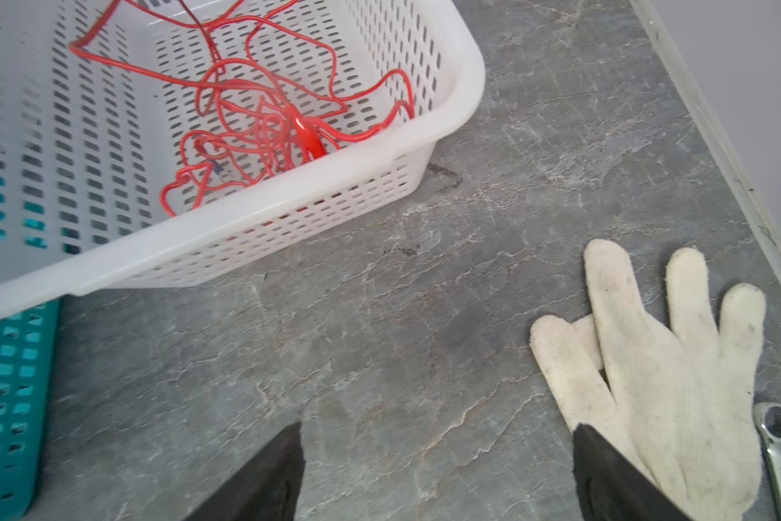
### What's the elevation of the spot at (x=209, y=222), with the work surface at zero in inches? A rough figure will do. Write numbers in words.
four inches

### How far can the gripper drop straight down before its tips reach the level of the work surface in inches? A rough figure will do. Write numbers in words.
five inches

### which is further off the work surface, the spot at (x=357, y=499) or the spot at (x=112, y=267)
the spot at (x=112, y=267)

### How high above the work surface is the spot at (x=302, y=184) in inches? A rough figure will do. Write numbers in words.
four inches

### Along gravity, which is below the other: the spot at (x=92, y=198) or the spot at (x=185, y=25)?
the spot at (x=185, y=25)

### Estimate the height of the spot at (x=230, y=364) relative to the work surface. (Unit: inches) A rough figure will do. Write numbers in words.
zero inches

